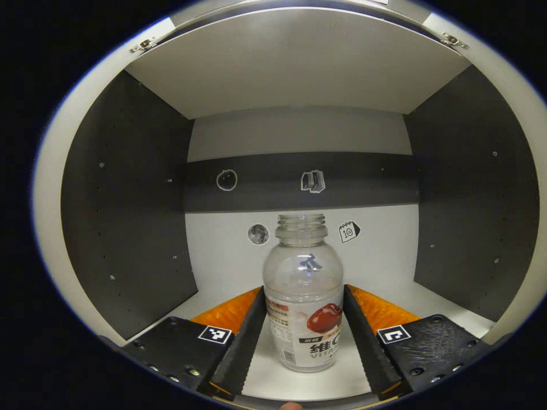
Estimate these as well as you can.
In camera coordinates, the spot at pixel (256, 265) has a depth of 0.320 metres.
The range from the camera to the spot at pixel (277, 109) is 0.318 metres.
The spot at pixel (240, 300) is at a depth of 0.120 metres.
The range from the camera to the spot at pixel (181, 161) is 0.324 metres.
